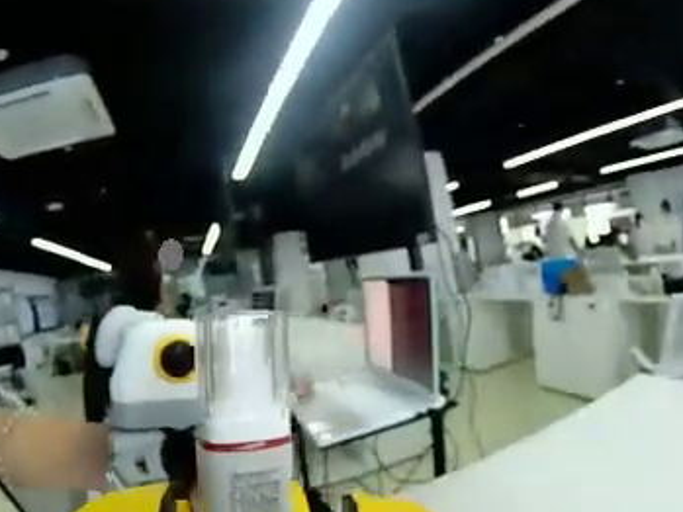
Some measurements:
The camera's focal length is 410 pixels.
Measured from the camera, point (235, 128) is 3.8 m away.
Comparing point (480, 446) and point (14, 292), the smaller distance from the camera belongs to point (480, 446).
In camera coordinates, point (584, 352) has a depth of 2.5 m.
The distance separating point (480, 446) and point (14, 292) is roughly 5.6 m.
